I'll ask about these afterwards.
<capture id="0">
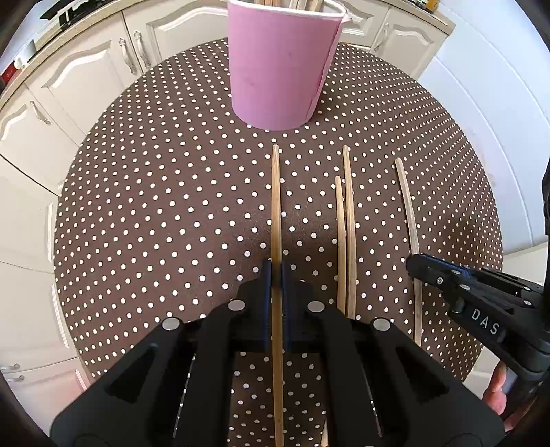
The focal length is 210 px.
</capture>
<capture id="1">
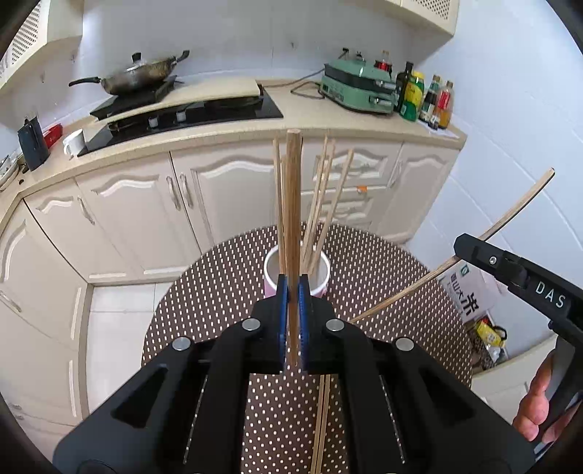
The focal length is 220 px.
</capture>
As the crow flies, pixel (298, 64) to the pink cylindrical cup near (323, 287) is 109.7 centimetres.
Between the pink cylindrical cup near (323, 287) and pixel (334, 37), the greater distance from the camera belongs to pixel (334, 37).
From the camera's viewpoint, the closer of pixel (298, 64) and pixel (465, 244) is pixel (465, 244).
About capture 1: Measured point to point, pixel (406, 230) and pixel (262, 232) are 106.3 centimetres apart.
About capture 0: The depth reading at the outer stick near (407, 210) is 16.1 centimetres.
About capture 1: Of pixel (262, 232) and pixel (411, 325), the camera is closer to pixel (411, 325).
